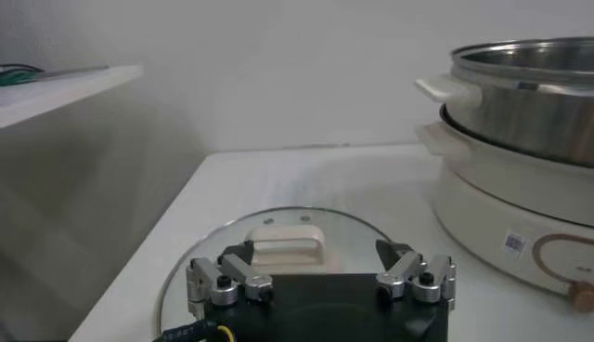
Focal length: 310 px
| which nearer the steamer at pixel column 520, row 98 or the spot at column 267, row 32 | the steamer at pixel column 520, row 98 |
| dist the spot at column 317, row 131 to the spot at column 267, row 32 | 0.23 m |
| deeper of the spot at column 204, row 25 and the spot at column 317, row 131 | the spot at column 317, row 131 |
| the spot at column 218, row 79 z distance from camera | 0.63 m |
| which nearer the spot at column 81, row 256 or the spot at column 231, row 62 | the spot at column 231, row 62 |
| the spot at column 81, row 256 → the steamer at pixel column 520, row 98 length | 1.05 m |
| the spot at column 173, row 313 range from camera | 0.32 m |
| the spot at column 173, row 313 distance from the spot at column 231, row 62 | 0.47 m |
